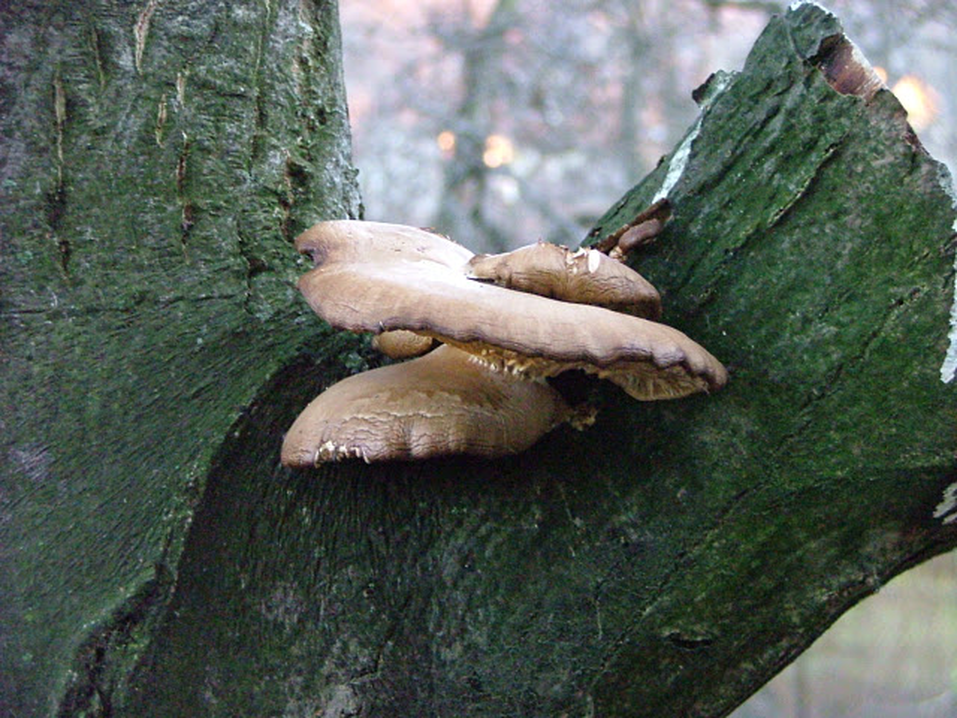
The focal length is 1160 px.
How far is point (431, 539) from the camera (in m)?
0.349
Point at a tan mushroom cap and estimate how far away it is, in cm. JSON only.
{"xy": [488, 313], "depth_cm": 30.3}
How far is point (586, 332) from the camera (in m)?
0.304
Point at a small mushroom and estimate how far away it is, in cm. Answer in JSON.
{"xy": [425, 413], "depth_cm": 33.9}
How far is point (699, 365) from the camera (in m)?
0.316
